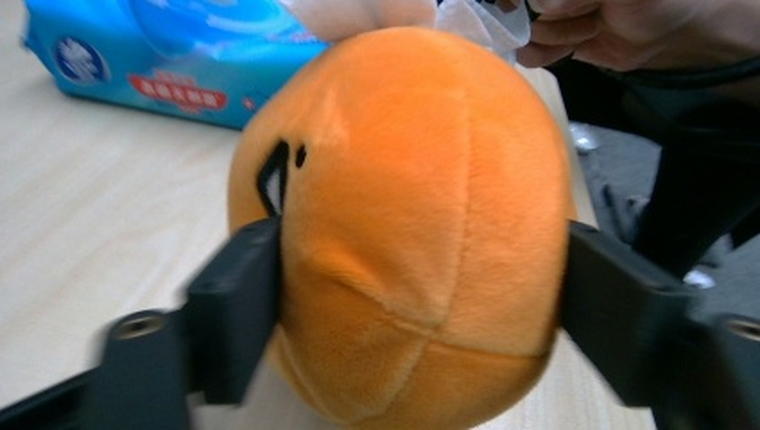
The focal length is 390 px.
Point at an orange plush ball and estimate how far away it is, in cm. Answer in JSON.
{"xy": [400, 154], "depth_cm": 7.1}
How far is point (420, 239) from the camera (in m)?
0.070
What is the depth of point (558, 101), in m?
0.358
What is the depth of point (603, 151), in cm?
153.3
